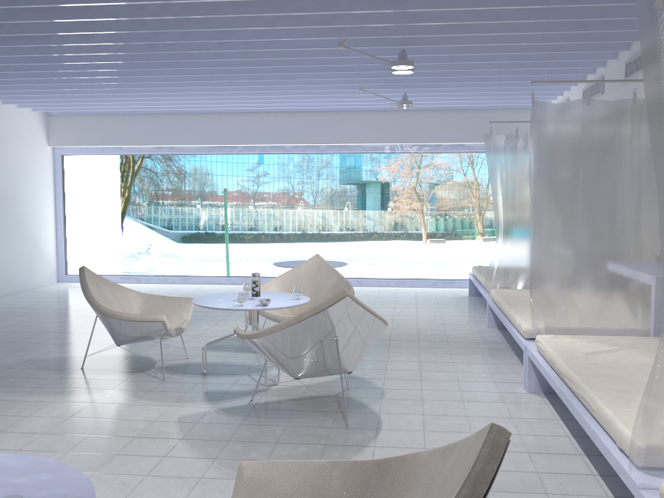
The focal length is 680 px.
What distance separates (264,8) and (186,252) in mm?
7592

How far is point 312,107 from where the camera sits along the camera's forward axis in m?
9.41

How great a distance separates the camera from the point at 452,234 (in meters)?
11.1

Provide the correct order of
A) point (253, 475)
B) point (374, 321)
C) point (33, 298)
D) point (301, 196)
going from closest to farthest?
point (253, 475)
point (374, 321)
point (33, 298)
point (301, 196)

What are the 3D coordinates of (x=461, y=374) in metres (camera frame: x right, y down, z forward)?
(0.92, 0.89, 4.81)

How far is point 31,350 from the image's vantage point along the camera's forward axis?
221 inches

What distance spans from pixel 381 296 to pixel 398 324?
1980 mm

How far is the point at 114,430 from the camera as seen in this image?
12.0 ft

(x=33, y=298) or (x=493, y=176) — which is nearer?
(x=493, y=176)

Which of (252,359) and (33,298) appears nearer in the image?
(252,359)

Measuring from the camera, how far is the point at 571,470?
3.10 meters

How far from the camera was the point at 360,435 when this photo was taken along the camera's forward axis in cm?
357

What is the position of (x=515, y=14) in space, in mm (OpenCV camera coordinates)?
(1254, -1599, 4667)

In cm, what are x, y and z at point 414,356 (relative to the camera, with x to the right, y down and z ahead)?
(66, 85, 537)

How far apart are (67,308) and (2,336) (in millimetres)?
1564

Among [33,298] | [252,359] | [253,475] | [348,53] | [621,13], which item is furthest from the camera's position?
[33,298]

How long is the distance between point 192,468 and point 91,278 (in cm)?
227

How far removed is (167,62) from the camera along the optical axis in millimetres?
6389

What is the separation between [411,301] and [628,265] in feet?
13.4

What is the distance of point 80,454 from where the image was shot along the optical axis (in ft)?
10.8

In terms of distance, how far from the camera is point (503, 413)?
394 centimetres

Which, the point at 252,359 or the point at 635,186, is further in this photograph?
the point at 252,359

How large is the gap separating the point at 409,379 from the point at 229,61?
3.43 metres
